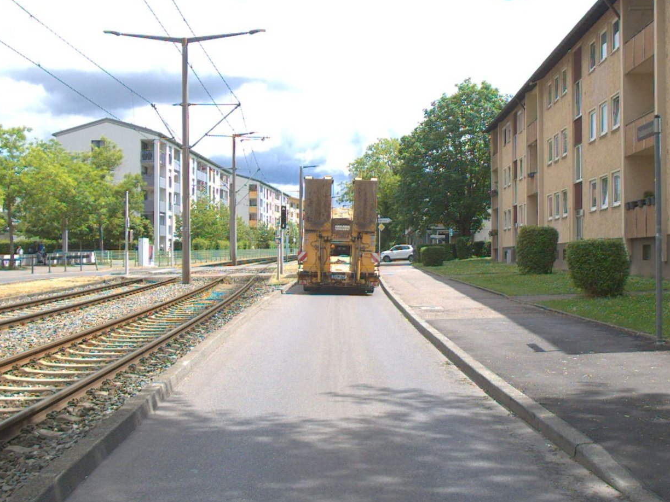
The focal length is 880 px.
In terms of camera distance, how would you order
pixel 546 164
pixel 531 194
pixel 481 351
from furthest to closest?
pixel 531 194, pixel 546 164, pixel 481 351

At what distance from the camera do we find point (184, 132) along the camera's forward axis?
36.5 meters

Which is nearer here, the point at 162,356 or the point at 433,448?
the point at 433,448

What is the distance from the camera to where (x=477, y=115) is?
6739cm

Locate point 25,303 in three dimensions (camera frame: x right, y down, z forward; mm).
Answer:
(-7986, 1286, 22912)

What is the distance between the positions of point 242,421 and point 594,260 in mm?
14051

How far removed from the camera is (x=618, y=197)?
33.5 metres

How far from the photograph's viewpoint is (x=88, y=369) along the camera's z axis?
1171cm

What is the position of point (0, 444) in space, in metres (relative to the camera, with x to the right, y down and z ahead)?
(-2.63, 1.46, 7.01)

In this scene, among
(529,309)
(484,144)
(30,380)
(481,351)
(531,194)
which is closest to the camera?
(30,380)

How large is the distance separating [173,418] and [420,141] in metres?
64.3

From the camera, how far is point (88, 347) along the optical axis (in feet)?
46.3

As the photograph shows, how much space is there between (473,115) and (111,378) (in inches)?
2342

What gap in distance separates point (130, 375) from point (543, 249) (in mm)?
24867

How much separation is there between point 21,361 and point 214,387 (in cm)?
404

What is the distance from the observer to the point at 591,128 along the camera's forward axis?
3697cm

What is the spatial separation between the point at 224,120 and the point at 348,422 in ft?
99.2

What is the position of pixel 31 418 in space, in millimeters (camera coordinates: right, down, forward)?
(-2672, 1407, 7825)

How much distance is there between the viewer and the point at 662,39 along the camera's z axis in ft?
89.6

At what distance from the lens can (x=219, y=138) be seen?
121 ft

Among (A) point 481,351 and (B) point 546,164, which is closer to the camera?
(A) point 481,351

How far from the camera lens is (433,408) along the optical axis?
8.29m

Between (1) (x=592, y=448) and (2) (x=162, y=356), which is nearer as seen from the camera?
(1) (x=592, y=448)
